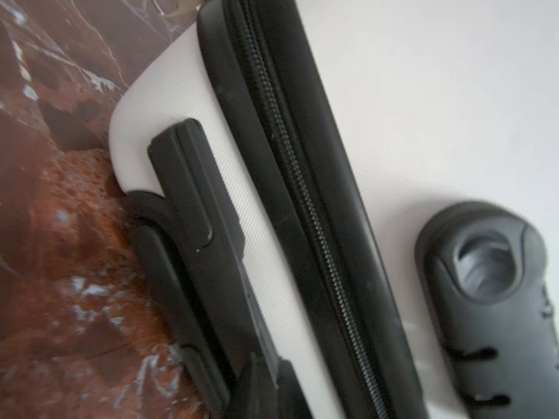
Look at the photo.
If this camera image were flipped horizontally once, which side of the grey combination lock at (494, 329) would the black side handle at (187, 236) be on: left or right? right
Suppose the black side handle at (187, 236) stays put and the grey combination lock at (494, 329) gets nudged toward it. Seen from the camera, does the grey combination lock at (494, 329) slide left or right? left
